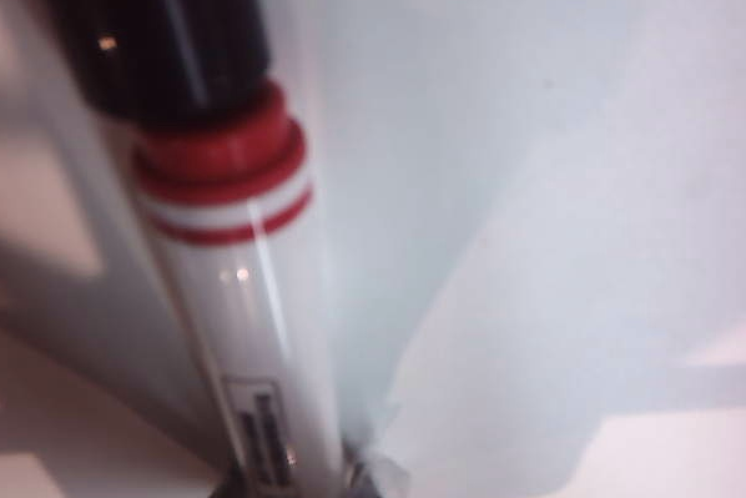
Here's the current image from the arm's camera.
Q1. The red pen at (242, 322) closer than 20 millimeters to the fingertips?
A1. no

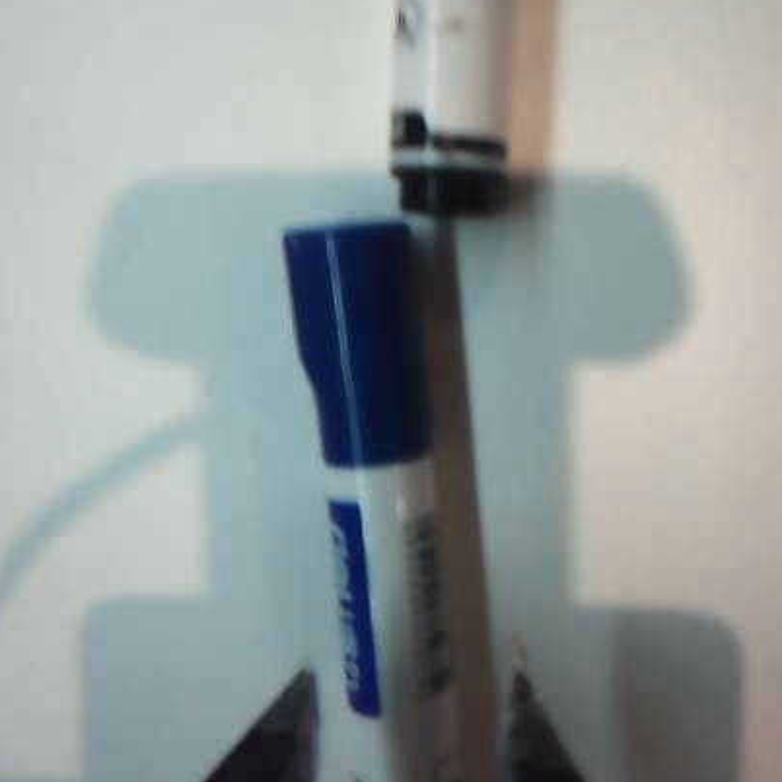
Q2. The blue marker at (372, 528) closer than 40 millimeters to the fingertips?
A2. yes

